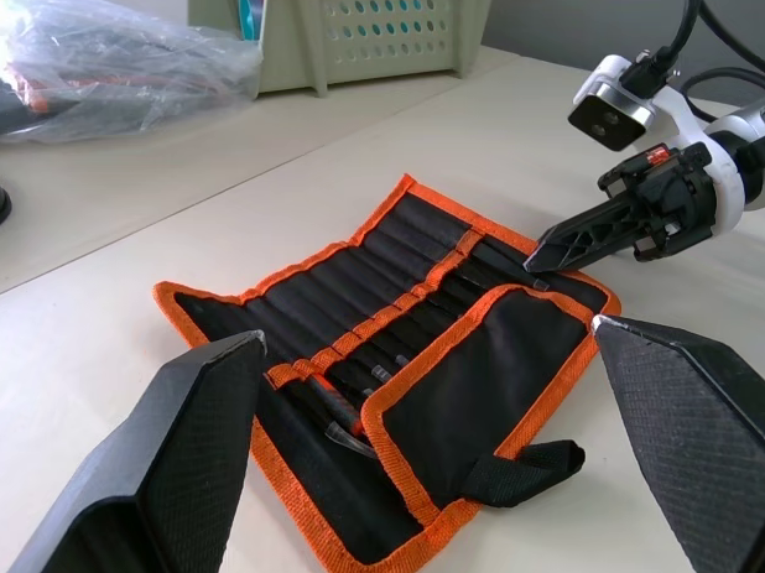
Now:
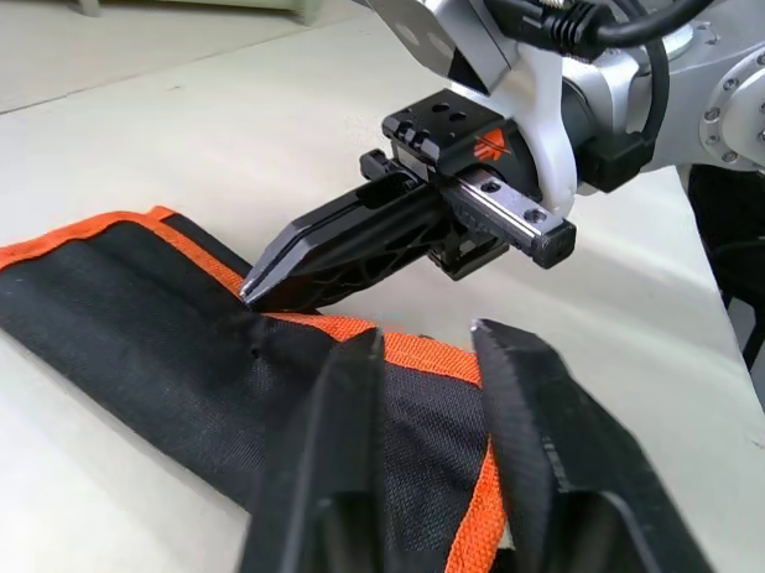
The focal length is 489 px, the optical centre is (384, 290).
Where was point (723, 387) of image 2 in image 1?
out of view
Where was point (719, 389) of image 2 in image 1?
out of view
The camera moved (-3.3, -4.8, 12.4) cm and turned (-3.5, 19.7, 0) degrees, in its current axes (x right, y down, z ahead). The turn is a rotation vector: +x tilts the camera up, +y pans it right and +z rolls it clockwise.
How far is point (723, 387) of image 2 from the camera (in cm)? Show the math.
Same point in image 1: out of view, so can't triangulate
Depth ~ 24.0 cm
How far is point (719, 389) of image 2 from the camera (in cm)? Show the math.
Same point in image 1: out of view, so can't triangulate
Depth ~ 23.9 cm
